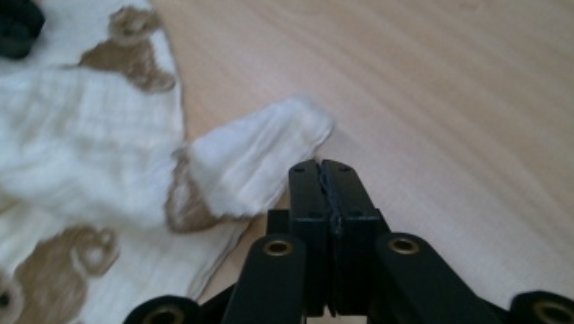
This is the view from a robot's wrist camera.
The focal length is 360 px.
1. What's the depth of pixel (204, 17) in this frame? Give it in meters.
0.208 m
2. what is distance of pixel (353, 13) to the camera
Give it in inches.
7.9 in
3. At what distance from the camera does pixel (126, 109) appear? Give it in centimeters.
18.0 cm
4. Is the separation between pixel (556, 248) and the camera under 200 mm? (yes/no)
yes
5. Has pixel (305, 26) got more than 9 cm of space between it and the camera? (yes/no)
yes
